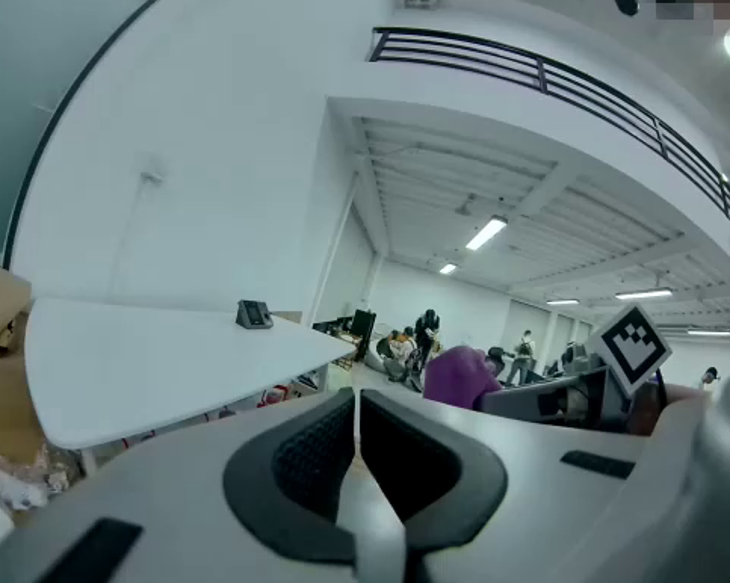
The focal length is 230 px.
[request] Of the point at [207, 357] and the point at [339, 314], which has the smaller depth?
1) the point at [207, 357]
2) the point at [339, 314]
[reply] 1) the point at [207, 357]
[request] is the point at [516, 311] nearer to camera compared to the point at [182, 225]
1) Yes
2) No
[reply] 2) No
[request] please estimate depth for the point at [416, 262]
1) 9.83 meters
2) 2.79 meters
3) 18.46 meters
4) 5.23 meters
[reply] 4) 5.23 meters
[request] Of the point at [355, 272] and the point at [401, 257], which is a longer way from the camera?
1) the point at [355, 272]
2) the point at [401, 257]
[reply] 2) the point at [401, 257]
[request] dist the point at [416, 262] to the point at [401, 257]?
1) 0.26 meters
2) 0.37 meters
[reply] 2) 0.37 meters
